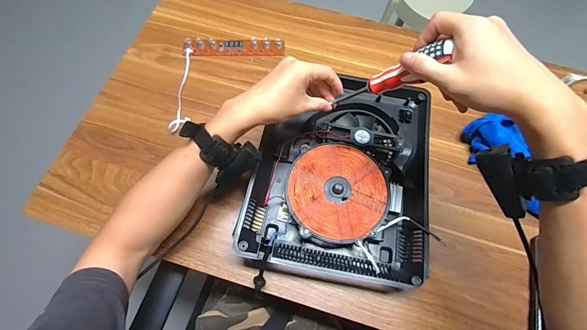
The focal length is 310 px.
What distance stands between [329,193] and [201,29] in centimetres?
46.6

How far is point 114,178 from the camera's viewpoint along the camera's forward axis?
1.756 feet

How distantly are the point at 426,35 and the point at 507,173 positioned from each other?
0.162 m

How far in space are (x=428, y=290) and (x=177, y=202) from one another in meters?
0.388

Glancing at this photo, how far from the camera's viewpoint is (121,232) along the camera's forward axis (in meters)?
0.367

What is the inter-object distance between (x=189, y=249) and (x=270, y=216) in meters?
0.138

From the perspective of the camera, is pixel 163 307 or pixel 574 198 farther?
pixel 163 307

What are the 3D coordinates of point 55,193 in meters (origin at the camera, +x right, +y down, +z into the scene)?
(-0.408, 0.048, 0.533)

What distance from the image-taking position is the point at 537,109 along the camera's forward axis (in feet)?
0.839

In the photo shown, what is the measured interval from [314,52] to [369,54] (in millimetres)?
114

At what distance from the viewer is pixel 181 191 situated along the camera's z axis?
393mm

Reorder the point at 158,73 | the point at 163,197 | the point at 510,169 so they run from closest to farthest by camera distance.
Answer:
the point at 510,169, the point at 163,197, the point at 158,73

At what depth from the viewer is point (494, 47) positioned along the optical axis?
10.59 inches

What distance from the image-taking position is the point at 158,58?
0.635 metres

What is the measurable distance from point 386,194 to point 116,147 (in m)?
0.474

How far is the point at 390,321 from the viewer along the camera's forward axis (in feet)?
1.499

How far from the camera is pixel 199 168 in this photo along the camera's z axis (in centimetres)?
39.4

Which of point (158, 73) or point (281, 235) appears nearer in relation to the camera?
point (281, 235)

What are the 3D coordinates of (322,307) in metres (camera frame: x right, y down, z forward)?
(0.044, 0.213, 0.463)

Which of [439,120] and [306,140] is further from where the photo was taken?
[439,120]

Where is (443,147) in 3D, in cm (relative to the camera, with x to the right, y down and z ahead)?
(27.5, -3.2, 56.8)

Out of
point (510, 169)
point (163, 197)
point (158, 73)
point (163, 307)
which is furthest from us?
point (158, 73)

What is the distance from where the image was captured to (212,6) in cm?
68.8
